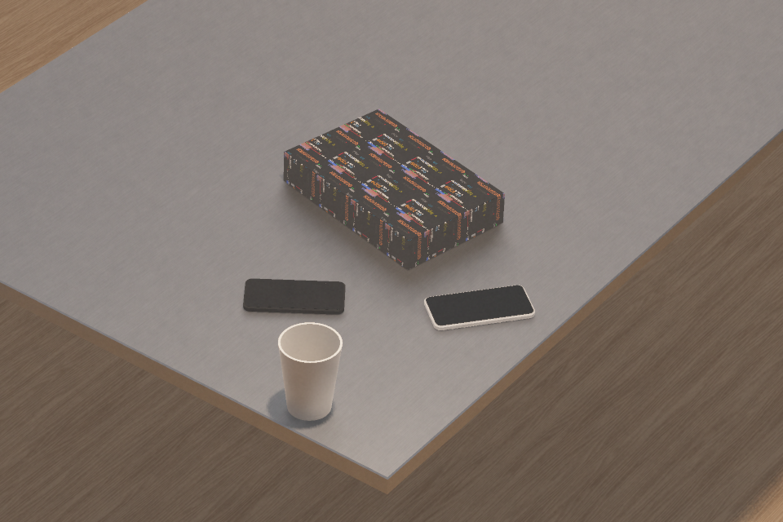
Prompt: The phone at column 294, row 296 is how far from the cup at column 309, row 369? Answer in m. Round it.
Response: about 0.3 m

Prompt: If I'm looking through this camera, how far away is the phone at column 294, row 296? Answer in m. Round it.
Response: about 3.9 m

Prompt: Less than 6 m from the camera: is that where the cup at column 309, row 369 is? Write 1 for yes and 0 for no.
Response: 1

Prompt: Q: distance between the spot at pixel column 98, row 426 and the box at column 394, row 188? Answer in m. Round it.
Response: about 1.1 m

